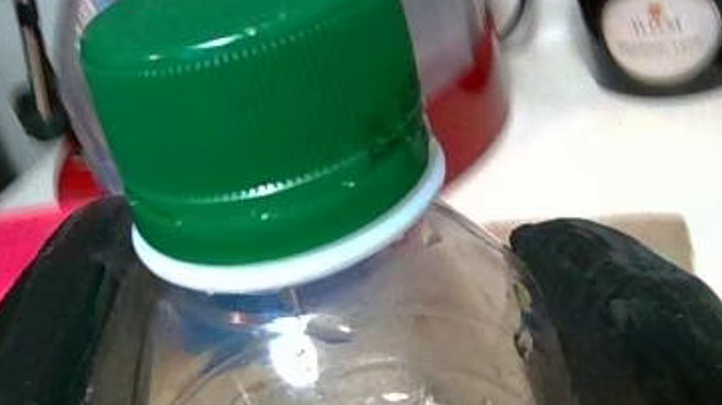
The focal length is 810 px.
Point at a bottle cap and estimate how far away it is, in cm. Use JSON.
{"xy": [252, 78], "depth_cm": 6.2}
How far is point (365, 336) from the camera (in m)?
0.078
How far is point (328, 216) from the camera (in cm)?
6.8
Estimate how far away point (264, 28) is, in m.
0.061
